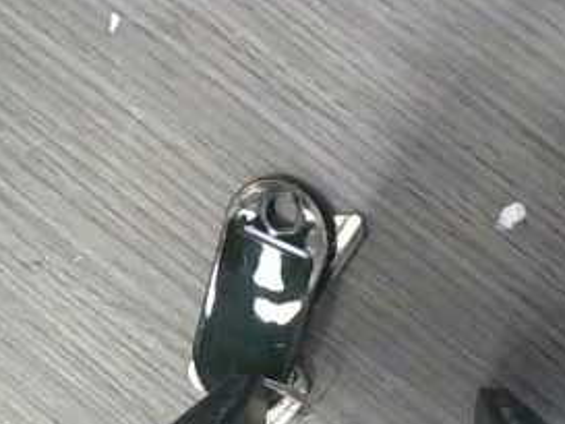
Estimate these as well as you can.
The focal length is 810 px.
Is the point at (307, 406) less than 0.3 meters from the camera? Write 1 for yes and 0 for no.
1
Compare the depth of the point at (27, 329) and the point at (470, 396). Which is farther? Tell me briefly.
The farther one is the point at (27, 329).
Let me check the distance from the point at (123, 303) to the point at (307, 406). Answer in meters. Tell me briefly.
I'd say 0.045 meters.
